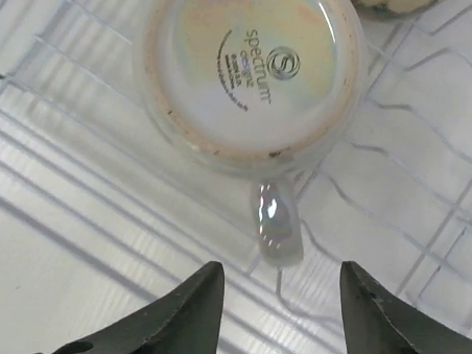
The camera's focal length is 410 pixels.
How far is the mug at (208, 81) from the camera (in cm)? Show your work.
True span: about 7.7 cm
Edges: (133, 53), (342, 132)
Apparent span = sqrt((342 - 133)^2 + (132 - 53)^2) = 223 px
Depth = focal length * true span / apparent span = 410 * 7.7 / 223 = 14.2 cm
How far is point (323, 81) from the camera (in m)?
0.14
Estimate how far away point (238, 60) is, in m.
0.14
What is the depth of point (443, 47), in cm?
29.4
